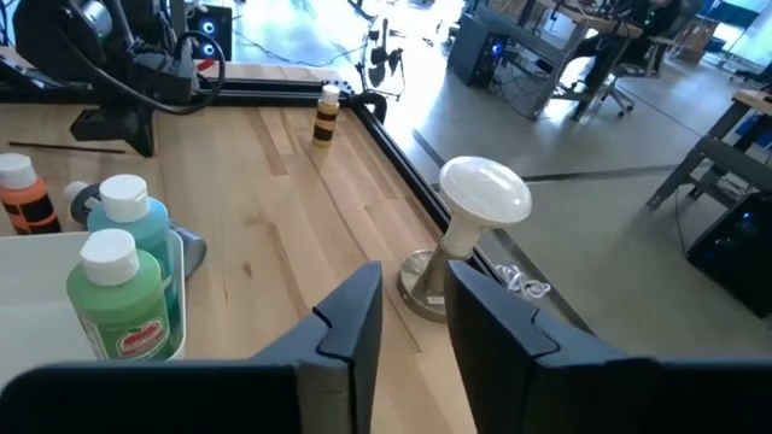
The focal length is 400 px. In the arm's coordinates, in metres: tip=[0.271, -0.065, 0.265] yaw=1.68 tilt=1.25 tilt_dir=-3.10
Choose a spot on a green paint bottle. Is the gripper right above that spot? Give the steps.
Green paint bottle: at (113, 281)
Spot straight below the gripper: below the image
Error right in the image ≈ -0.146 m
Error up in the image ≈ 0.077 m
Image right, in the arm's axes = (cos(yaw), sin(yaw)) = (cos(1.68), sin(1.68)) = (-0.109, 0.994)
Image up, in the arm's axes = (-sin(yaw), cos(yaw)) = (-0.994, -0.109)
Move = error right × image right + error up × image up = -0.146 × (-0.109, 0.994) + 0.077 × (-0.994, -0.109) = (-0.061, -0.154) m
Goal = tip + move = (0.271, -0.065) + (-0.061, -0.154) = (0.210, -0.219) m
Length of the move = √((-0.061)² + (-0.154)²) = 0.166 m
Lined up (within 0.02 m)? 0.166 ≥ 0.02, so no
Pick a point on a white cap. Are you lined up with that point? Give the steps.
White cap: at (109, 252)
Spot straight below the gripper: below the image
Error right in the image ≈ -0.149 m
Error up in the image ≈ 0.085 m
Image right, in the arm's axes = (cos(yaw), sin(yaw)) = (cos(1.68), sin(1.68)) = (-0.109, 0.994)
Image up, in the arm's axes = (-sin(yaw), cos(yaw)) = (-0.994, -0.109)
Move = error right × image right + error up × image up = -0.149 × (-0.109, 0.994) + 0.085 × (-0.994, -0.109) = (-0.068, -0.157) m
Goal = tip + move = (0.271, -0.065) + (-0.068, -0.157) = (0.203, -0.222) m
Length of the move = √((-0.068)² + (-0.157)²) = 0.171 m
Lined up (within 0.02 m)? 0.171 ≥ 0.02, so no
